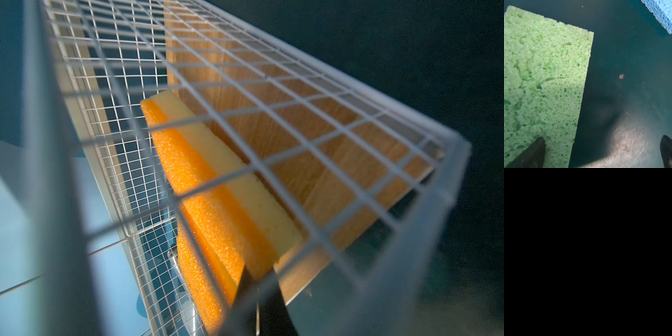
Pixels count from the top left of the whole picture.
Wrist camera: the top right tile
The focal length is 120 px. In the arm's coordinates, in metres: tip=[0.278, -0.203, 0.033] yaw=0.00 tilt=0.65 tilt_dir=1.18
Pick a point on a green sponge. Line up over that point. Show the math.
Green sponge: at (532, 85)
Spot straight below the gripper: (595, 130)
Offset right in the image ~ -0.053 m
Offset up in the image ~ 0.041 m
Image right, in the arm's axes = (cos(yaw), sin(yaw)) = (cos(0.00), sin(0.00)) = (1.000, 0.000)
Image up, in the arm's axes = (-sin(yaw), cos(yaw)) = (0.000, 1.000)
Move = offset right * image right + offset up * image up = -0.053 * (1.000, 0.000) + 0.041 * (0.000, 1.000) = (-0.053, 0.041) m
New position = tip + move = (0.278, -0.203) + (-0.053, 0.041) = (0.225, -0.162) m
Distance to move = sqrt((-0.053)**2 + 0.041**2) = 0.067 m
Lined up before the move (within 0.02 m)? 0.067 >= 0.02, so no
